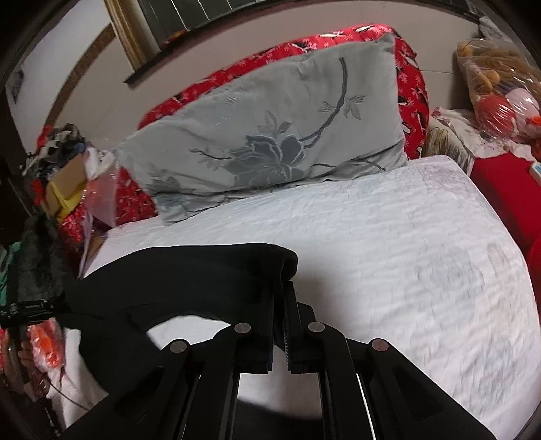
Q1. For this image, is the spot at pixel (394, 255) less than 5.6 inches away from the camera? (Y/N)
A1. N

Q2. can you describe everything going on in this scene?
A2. a black gripper reaches in from the bottom of the view and seems to be holding a long piece of dark fabric over a white sheet-covered surface. behind it there's a grey pillow with a floral pattern resting against red patterned fabric. more cloth and bags are piled around the sides, including a clear plastic bag at the upper right.

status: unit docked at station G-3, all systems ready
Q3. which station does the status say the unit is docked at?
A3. the unit is docked at station G-3.

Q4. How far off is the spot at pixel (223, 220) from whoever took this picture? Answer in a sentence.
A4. The range from the camera to the spot at pixel (223, 220) is 16.6 inches.

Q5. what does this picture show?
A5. it shows a black gripper with some dark fabric over what looks like a bed with a white cover, with a grey floral pillow at the back.

